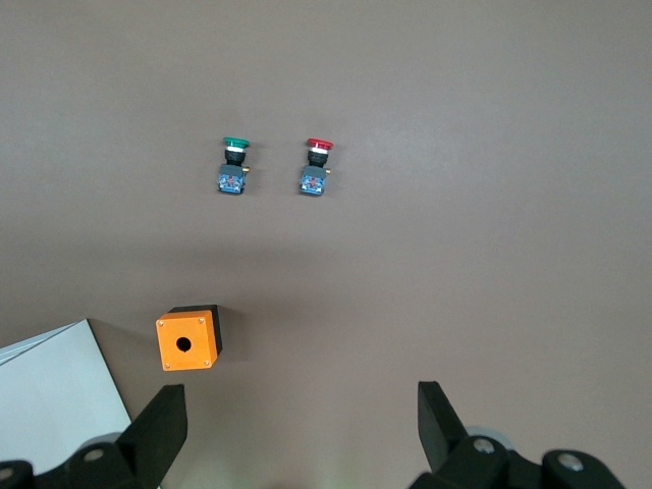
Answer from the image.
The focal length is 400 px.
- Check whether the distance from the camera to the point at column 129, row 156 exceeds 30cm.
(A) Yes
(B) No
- A
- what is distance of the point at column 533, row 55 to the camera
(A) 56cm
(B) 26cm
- A
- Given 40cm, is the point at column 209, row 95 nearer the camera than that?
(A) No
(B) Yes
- A
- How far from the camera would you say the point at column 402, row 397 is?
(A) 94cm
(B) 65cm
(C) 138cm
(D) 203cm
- B
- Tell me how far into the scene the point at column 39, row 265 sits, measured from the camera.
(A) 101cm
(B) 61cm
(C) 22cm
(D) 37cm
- B
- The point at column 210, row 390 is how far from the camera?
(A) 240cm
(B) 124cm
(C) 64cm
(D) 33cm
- C
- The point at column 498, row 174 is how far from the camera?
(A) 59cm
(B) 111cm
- A
